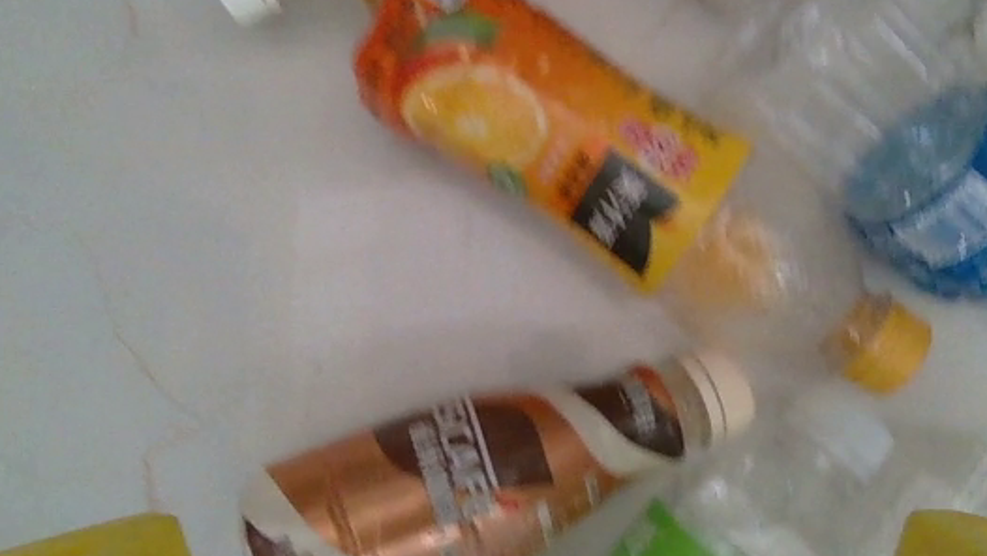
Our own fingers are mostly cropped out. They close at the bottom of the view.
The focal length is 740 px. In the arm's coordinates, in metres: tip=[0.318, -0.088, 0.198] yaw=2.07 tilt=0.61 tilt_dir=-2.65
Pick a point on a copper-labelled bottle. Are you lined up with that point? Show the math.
Copper-labelled bottle: at (464, 498)
Spot straight below the gripper: (540, 459)
Error right in the image: about -0.022 m
Error up in the image: about -0.011 m
Image right, in the arm's axes = (cos(yaw), sin(yaw)) = (cos(2.07), sin(2.07)) = (-0.479, 0.878)
Image up, in the arm's axes = (-sin(yaw), cos(yaw)) = (-0.878, -0.479)
Move = error right * image right + error up * image up = -0.022 * (-0.479, 0.878) + (-0.011) * (-0.878, -0.479) = (0.020, -0.014) m
New position = tip + move = (0.318, -0.088) + (0.020, -0.014) = (0.338, -0.102) m
Distance to move = sqrt(0.020^2 + (-0.014)^2) = 0.024 m
Lined up (within 0.02 m)? 0.024 >= 0.02, so no
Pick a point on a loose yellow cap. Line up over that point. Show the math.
Loose yellow cap: at (886, 342)
Spot straight below the gripper: (540, 459)
Error right in the image: about 0.110 m
Error up in the image: about 0.035 m
Image right, in the arm's axes = (cos(yaw), sin(yaw)) = (cos(2.07), sin(2.07)) = (-0.479, 0.878)
Image up, in the arm's axes = (-sin(yaw), cos(yaw)) = (-0.878, -0.479)
Move = error right * image right + error up * image up = 0.110 * (-0.479, 0.878) + 0.035 * (-0.878, -0.479) = (-0.083, 0.080) m
New position = tip + move = (0.318, -0.088) + (-0.083, 0.080) = (0.235, -0.008) m
Distance to move = sqrt((-0.083)^2 + 0.080^2) = 0.115 m
Lined up to begin with (within 0.02 m)? 0.115 >= 0.02, so no
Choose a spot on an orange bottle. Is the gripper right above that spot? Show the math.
Orange bottle: at (548, 136)
Spot straight below the gripper: (540, 459)
Error right in the image: about 0.004 m
Error up in the image: about 0.097 m
Image right, in the arm's axes = (cos(yaw), sin(yaw)) = (cos(2.07), sin(2.07)) = (-0.479, 0.878)
Image up, in the arm's axes = (-sin(yaw), cos(yaw)) = (-0.878, -0.479)
Move = error right * image right + error up * image up = 0.004 * (-0.479, 0.878) + 0.097 * (-0.878, -0.479) = (-0.087, -0.043) m
New position = tip + move = (0.318, -0.088) + (-0.087, -0.043) = (0.231, -0.131) m
Distance to move = sqrt((-0.087)^2 + (-0.043)^2) = 0.097 m
Lined up (within 0.02 m)? 0.097 >= 0.02, so no
